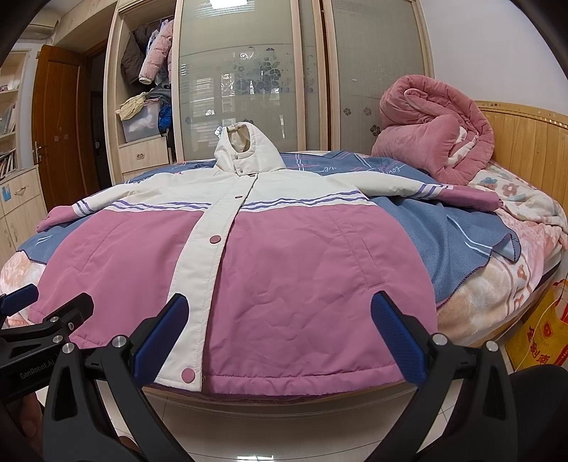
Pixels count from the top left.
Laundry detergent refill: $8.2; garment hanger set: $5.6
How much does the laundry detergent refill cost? $8.2
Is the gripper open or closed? Open
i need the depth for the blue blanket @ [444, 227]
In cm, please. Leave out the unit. 28.1
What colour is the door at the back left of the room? The door is brown.
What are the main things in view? Bed, jacket, blanket, quilt, wardrobe, door, bag
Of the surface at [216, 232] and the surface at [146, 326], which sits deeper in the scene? surface at [216, 232]
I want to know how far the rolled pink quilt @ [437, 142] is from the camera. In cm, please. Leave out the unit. 65.6
